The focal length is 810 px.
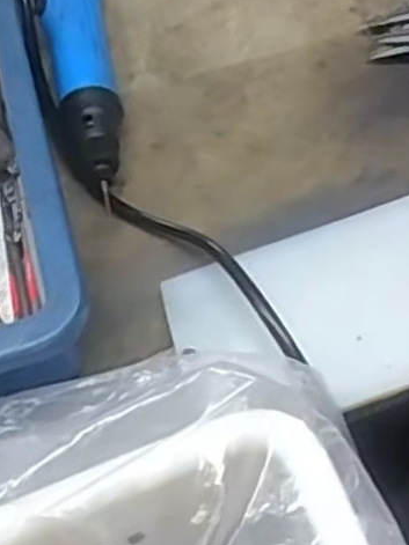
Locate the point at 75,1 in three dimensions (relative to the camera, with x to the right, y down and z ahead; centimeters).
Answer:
(-7.5, -16.1, 48.2)

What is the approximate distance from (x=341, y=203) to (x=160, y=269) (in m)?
0.101

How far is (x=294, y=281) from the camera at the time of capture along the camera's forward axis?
396mm

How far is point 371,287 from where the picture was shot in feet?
1.273

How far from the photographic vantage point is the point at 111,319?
40.4 centimetres

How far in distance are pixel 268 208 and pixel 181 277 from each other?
2.41 inches

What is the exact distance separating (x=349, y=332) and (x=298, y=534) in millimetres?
143

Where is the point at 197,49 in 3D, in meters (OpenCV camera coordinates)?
(-0.004, -0.138, 0.497)

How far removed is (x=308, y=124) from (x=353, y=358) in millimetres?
150

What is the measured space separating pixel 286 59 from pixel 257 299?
182 millimetres

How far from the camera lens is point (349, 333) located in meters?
0.380

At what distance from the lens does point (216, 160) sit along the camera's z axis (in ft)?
1.482

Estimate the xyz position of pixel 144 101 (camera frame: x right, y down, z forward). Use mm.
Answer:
(-35, -102, 482)

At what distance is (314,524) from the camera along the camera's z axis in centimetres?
25.5

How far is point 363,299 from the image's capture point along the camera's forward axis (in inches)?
15.18

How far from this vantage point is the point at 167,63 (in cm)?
49.3

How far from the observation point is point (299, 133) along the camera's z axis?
17.96 inches

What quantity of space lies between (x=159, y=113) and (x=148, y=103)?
0.011m
